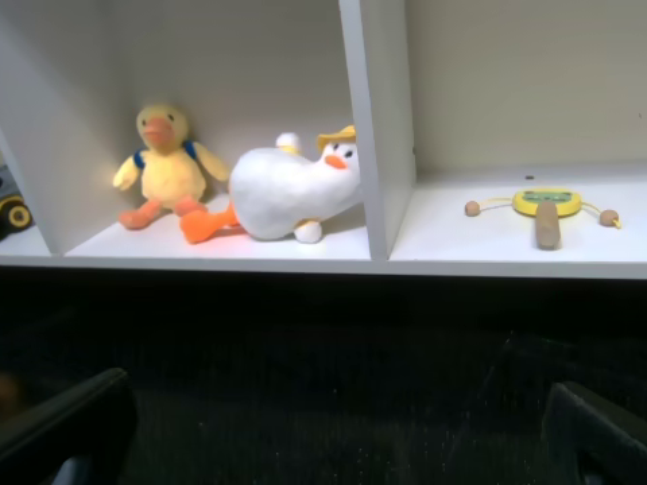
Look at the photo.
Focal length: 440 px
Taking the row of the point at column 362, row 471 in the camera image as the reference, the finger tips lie above it.
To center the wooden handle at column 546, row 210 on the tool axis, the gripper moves 148 mm right and 61 mm down.
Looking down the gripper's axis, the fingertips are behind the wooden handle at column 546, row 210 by 237 mm.
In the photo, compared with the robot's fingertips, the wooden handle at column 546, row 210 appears higher.
